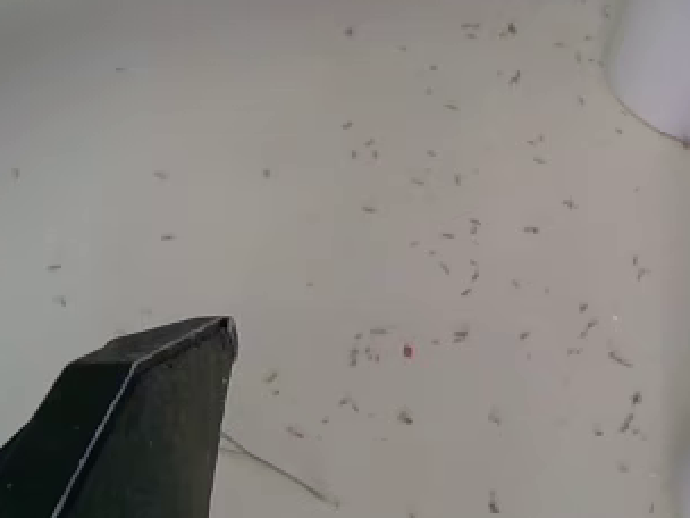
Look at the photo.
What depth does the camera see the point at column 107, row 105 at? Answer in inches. 13in
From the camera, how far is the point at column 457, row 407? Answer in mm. 257mm
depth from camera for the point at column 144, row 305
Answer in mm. 274mm
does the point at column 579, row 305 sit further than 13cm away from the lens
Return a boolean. true
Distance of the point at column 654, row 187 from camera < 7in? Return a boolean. false
